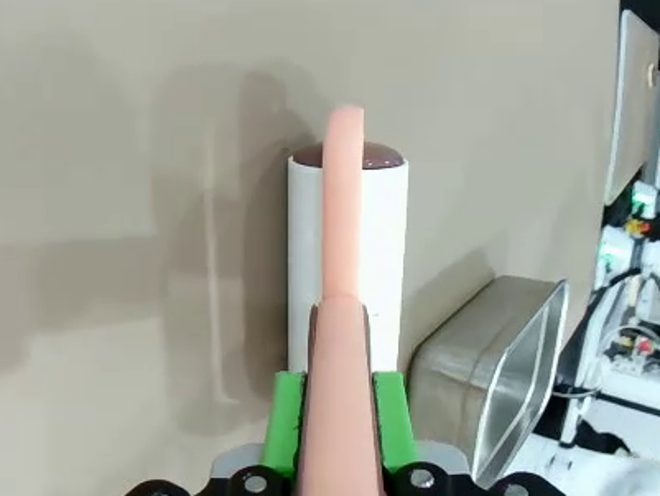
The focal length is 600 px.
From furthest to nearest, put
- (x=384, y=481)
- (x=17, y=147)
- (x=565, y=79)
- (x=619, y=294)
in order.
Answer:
1. (x=619, y=294)
2. (x=565, y=79)
3. (x=17, y=147)
4. (x=384, y=481)

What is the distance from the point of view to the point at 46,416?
156mm

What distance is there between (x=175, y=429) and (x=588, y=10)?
0.619 m

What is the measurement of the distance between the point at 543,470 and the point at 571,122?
0.523m

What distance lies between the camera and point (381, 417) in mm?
128

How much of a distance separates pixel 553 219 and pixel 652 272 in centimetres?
134.4

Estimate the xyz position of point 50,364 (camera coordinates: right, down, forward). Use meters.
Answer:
(-0.079, 0.033, 0.155)

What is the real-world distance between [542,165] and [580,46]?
168 mm

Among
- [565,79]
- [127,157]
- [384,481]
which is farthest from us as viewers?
[565,79]

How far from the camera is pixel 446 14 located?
1.016 ft

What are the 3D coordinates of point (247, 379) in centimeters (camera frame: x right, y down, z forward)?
(-3.2, 5.2, 23.1)

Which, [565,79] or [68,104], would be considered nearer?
[68,104]

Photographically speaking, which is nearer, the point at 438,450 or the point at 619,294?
the point at 438,450

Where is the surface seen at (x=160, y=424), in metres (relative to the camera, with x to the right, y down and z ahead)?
(-0.059, 0.061, 0.196)

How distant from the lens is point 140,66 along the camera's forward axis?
16.1cm

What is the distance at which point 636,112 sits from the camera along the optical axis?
1847mm

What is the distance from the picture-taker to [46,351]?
154mm

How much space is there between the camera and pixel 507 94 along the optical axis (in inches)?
16.28

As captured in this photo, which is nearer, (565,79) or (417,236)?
(417,236)

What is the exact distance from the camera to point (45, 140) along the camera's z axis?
141 mm

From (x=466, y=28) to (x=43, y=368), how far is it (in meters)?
0.292

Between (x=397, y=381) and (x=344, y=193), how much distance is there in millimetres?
52

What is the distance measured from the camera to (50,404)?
0.157m
